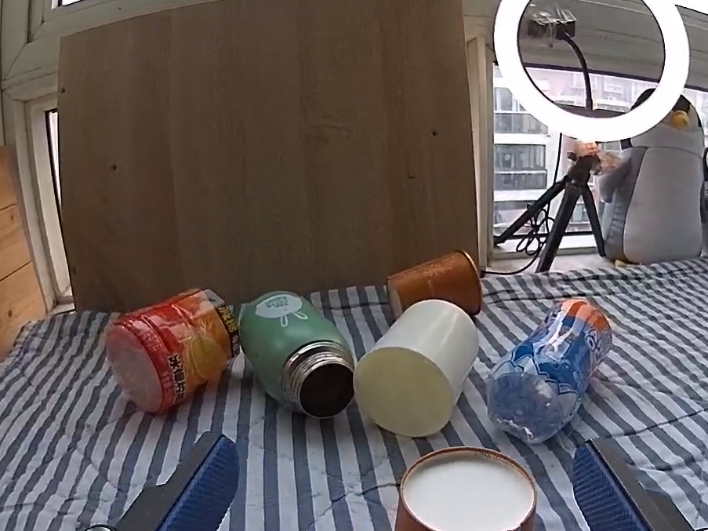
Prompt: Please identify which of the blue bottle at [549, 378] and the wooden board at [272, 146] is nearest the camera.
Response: The blue bottle.

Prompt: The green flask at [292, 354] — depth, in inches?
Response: 13.4 in.

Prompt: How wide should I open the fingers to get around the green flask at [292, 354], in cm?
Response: 7.7 cm.

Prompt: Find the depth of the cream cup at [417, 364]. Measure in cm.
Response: 31.6 cm.

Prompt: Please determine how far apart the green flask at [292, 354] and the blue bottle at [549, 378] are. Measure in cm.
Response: 17.9 cm.

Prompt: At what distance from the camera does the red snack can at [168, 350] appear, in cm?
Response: 34.1 cm.

